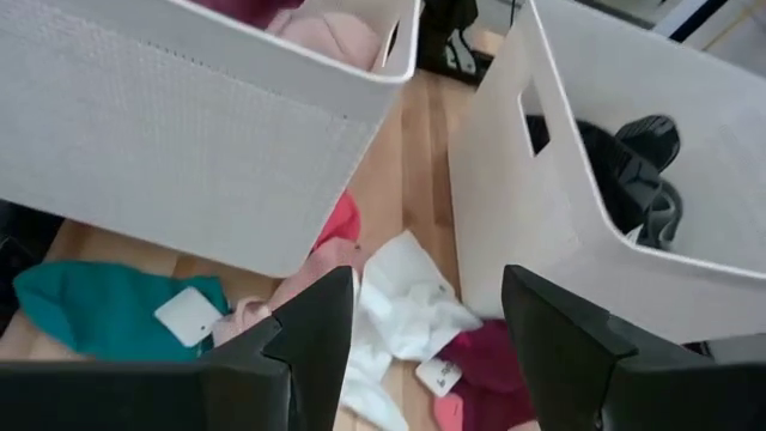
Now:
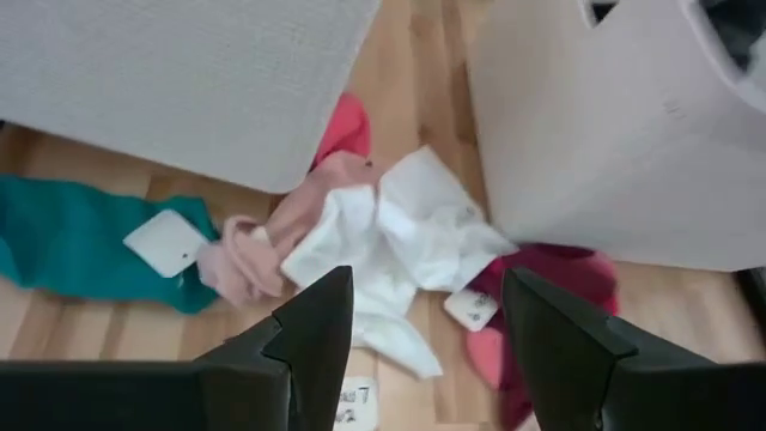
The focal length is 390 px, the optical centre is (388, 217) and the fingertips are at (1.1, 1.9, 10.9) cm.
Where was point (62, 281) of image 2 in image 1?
[107, 349]
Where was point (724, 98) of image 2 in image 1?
[613, 241]
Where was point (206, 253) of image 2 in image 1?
[220, 327]
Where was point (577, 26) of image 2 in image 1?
[523, 153]
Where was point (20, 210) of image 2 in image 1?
[77, 286]
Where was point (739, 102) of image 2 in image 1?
[621, 246]
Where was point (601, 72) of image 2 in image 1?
[537, 195]
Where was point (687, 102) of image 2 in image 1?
[590, 238]
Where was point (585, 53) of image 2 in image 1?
[528, 176]
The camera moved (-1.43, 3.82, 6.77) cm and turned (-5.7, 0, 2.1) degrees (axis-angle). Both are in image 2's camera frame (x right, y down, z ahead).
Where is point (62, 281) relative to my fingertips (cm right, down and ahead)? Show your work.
In image 1: (107, 349)
Lens distortion: small
Corrected for the turn = (107, 349) rotated by (5.7, 0, -2.1) degrees = (119, 317)
Shift in x = 119 - 62 = 57 px
Pixels from centre = 119 - 388 = -269 px
Depth = (focal length · move right - pixels from centre · move ahead) / shift = (390 · (-1.43) - (-269) · 6.77) / 57 = (-557.7 - (-1821.13)) / 57 = 1263.43 / 57 = 22.2 cm
Right of the camera ≈ -18.9 cm
Down from the camera ≈ 3.7 cm
From the fingertips = (right, down, depth) - fingertips = (-18.9, 3.7, 22.2) - (1.1, 1.9, 10.9) = (-20.0, 1.8, 11.3) cm
Between the fingers? no
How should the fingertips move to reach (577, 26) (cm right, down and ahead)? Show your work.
In image 1: (523, 153)
Lens distortion: small
Corrected for the turn = (523, 153) rotated by (5.7, 0, -2.1) degrees = (523, 107)
Shift in y = 107 - 26 = 81 px
Pixels from centre = 107 - 217 = -110 px
Depth = (focal length · move down - pixels from centre · move ahead) / shift = (390 · 3.82 - (-110) · 6.77) / 81 = (1489.8 - (-744.7)) / 81 = 2234.5 / 81 = 27.6 cm
Right of the camera ≈ 13.6 cm
Down from the camera ≈ -13.7 cm
From the fingertips = (right, down, depth) - fingertips = (13.6, -13.7, 27.6) - (1.1, 1.9, 10.9) = (12.5, -15.6, 16.7) cm
Between the fingers? no
